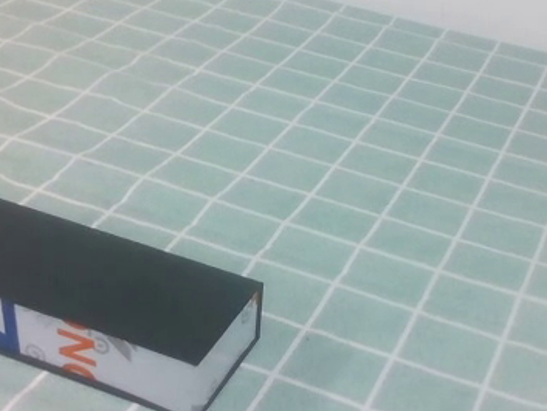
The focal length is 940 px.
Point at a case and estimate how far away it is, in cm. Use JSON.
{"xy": [73, 301], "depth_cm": 44.8}
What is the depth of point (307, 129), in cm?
69.9
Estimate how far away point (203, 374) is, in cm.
43.6
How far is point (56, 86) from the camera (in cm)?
71.9
